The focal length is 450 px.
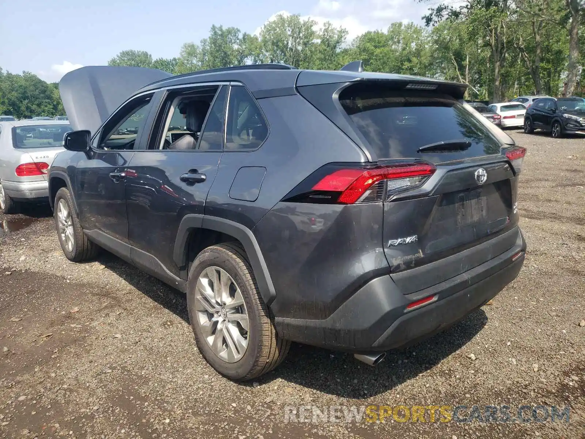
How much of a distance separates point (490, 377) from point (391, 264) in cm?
130

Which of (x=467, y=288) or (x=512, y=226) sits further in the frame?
(x=512, y=226)

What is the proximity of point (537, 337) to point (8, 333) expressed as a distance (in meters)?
4.12

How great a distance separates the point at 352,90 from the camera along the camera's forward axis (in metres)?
2.41

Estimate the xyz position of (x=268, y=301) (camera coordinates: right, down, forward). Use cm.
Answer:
(-13, 45, 245)

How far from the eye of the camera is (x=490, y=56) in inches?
2023

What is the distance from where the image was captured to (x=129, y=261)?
3.82m

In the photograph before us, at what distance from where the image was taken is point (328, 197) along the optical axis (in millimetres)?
2176

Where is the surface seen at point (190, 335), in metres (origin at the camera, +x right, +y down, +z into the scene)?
(-0.79, 0.90, 3.48)

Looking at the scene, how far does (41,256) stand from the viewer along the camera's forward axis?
220 inches

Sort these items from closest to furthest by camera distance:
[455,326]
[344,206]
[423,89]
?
[344,206] < [423,89] < [455,326]

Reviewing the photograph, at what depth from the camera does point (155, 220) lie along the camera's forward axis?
3.30 m

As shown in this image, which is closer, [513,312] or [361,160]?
[361,160]

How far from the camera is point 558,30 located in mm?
42281

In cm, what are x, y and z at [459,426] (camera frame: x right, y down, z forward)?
(90, 112, 242)

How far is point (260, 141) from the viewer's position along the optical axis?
8.59 ft

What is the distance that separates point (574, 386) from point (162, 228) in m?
2.86

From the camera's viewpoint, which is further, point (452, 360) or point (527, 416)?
point (452, 360)

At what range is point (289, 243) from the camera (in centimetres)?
230

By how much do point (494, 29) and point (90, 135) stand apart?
40.8 metres

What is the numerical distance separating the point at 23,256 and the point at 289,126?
473 centimetres

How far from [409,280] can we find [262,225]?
2.66 ft

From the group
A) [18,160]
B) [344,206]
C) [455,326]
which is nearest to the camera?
[344,206]
